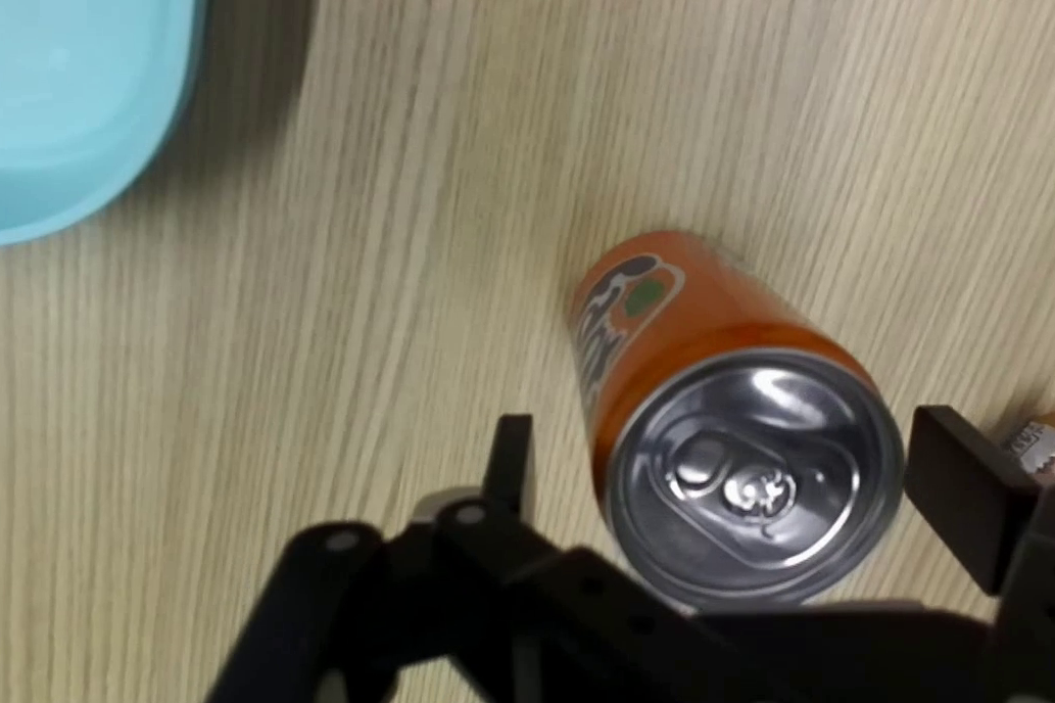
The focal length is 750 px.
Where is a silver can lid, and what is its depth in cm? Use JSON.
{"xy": [756, 463], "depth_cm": 14.1}
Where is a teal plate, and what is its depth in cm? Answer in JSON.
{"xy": [57, 75], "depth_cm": 19.7}
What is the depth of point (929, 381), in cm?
24.1
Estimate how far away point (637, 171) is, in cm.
21.5
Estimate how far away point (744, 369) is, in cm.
13.5
